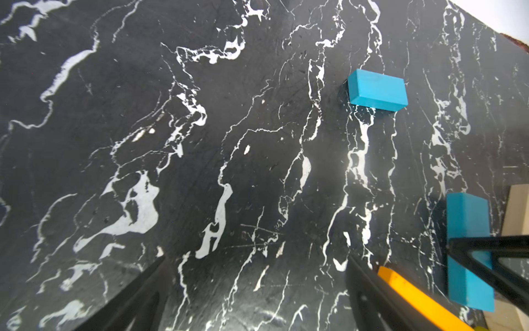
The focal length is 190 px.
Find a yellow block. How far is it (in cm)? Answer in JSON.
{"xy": [434, 312], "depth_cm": 14.3}
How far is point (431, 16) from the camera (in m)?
0.266
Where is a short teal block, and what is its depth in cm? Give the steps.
Position in the image: (377, 91)
Edge pixels: (374, 107), (381, 74)
Size in the image = √((381 − 374)² + (107 − 74)²) = 34 px
Real size ≈ 3.3 cm
Distance from the camera = focal length × real size ÷ size in the image = 190 × 3.3 ÷ 34 = 18.4 cm
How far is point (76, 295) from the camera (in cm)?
11.1
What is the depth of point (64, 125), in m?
0.130
